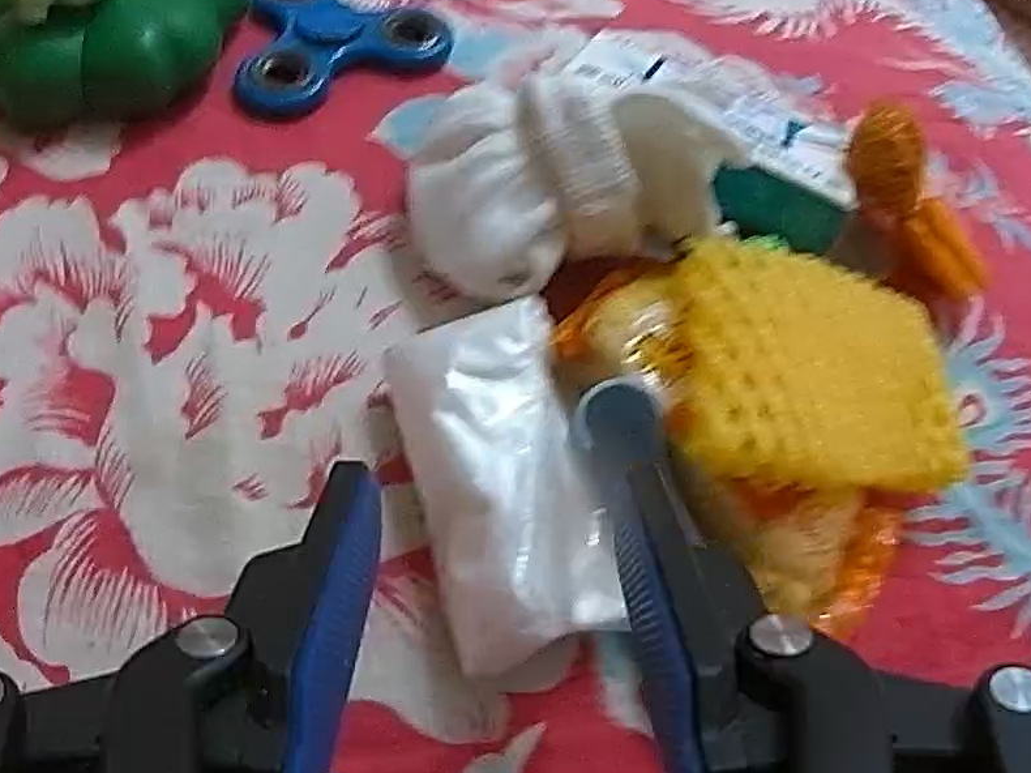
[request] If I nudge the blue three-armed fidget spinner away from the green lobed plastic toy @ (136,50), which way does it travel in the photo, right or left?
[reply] right
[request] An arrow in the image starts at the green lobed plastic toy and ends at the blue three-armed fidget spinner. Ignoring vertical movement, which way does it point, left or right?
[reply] right
